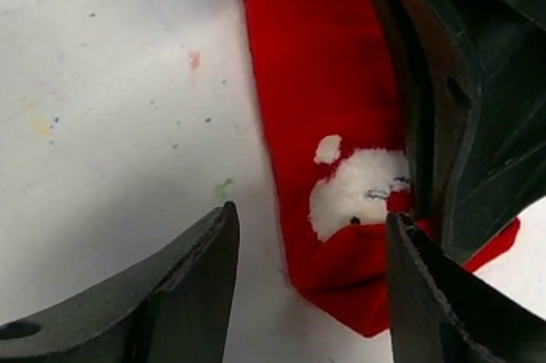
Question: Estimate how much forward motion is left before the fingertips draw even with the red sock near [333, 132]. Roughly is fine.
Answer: 4 cm.

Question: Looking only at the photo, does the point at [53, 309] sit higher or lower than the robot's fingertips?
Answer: Lower.

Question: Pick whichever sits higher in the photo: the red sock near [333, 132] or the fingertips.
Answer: The red sock near [333, 132].

